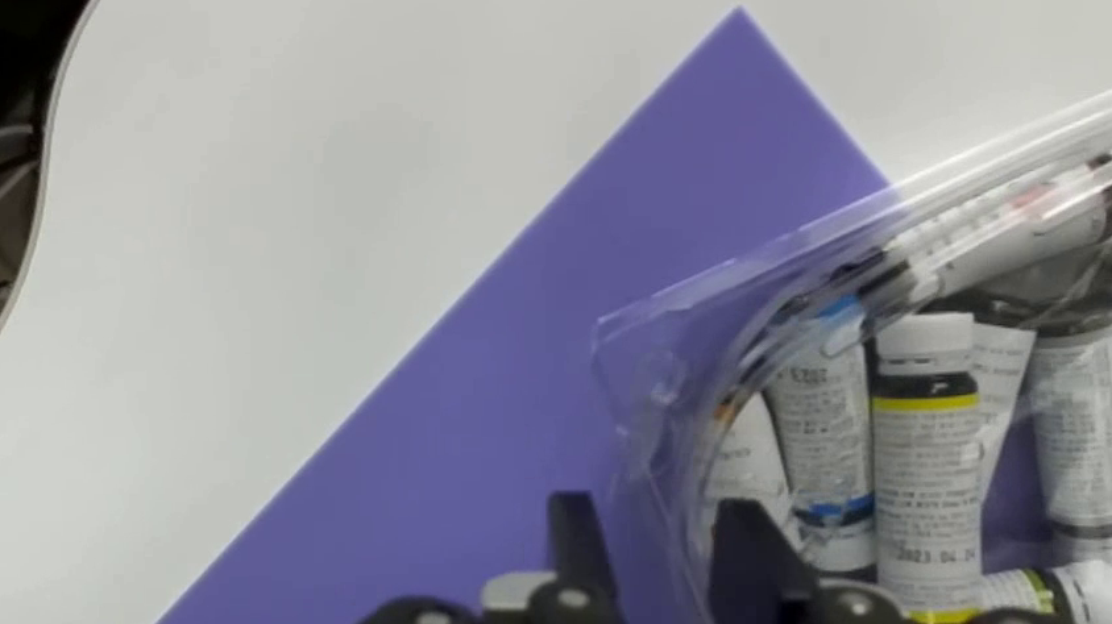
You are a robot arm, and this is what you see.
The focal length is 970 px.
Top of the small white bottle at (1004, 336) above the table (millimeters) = 18
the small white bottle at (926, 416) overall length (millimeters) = 77
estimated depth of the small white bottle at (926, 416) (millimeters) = 244
